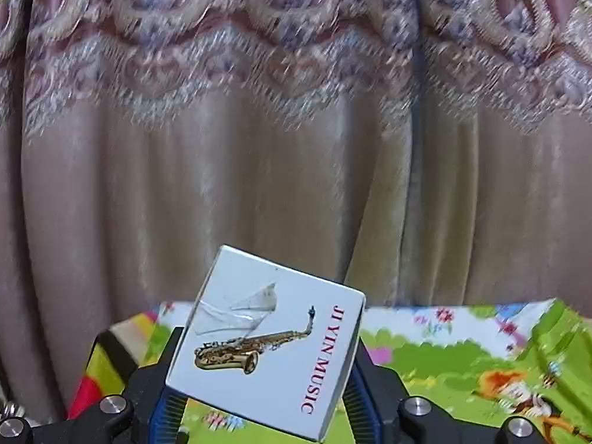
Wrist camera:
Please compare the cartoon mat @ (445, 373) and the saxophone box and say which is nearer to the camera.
saxophone box

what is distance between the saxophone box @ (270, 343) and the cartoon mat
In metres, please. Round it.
0.64

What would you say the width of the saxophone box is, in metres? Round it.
0.04

